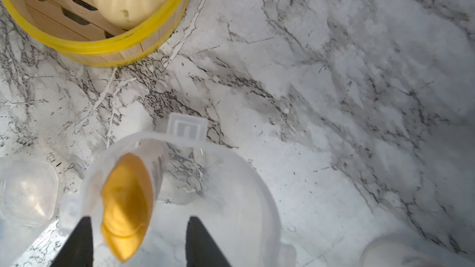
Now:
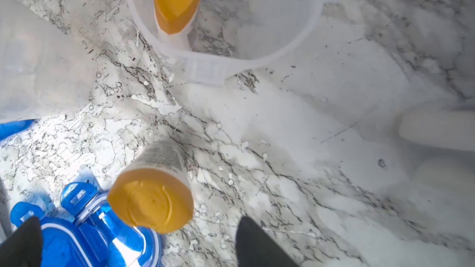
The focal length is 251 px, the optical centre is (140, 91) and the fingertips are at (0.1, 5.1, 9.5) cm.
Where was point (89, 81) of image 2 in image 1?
[56, 197]
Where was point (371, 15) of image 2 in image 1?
[337, 144]
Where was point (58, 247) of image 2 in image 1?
out of view
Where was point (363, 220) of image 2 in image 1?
out of view
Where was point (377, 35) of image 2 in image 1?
[342, 165]
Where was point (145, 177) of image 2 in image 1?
out of view
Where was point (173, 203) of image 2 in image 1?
out of view
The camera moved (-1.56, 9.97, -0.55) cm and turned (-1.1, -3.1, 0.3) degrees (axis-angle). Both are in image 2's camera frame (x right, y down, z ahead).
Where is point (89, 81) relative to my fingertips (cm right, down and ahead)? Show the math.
In image 1: (56, 197)
Lens distortion: small
Corrected for the turn = (56, 197) rotated by (1.1, 3.1, -0.3) degrees = (72, 190)
Parallax in y = 190 - 81 = 109 px
Pixels from centre = 190 - 91 = 99 px
Depth = (focal length · move down - pixels from centre · move ahead) / parallax = (251 · 9.97 - 99 · (-0.55)) / 109 = (2502.47 - (-54.45)) / 109 = 2556.92 / 109 = 23.5 cm
Right of the camera = (x - centre x) · depth / focal length = (89 - 140) · 23.5 / 251 = -4.8 cm
Down from the camera = (y - centre y) · depth / focal length = (81 - 91) · 23.5 / 251 = -0.9 cm
From the fingertips = (right, down, depth) - fingertips = (-4.8, -0.9, 23.5) - (0.1, 5.1, 9.5) = (-4.9, -6.0, 14.0) cm
Would the fingertips close on that exact spot? no
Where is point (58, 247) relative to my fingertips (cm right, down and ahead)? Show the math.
In image 1: out of view, so can't triangulate
Depth by eye ≈ 23.9 cm
Right of the camera ≈ -7.9 cm
Down from the camera ≈ 13.9 cm
From the fingertips = (right, down, depth) - fingertips = (-7.9, 13.9, 23.9) - (0.1, 5.1, 9.5) = (-8.0, 8.8, 14.4) cm
Would the fingertips close on that exact spot? no
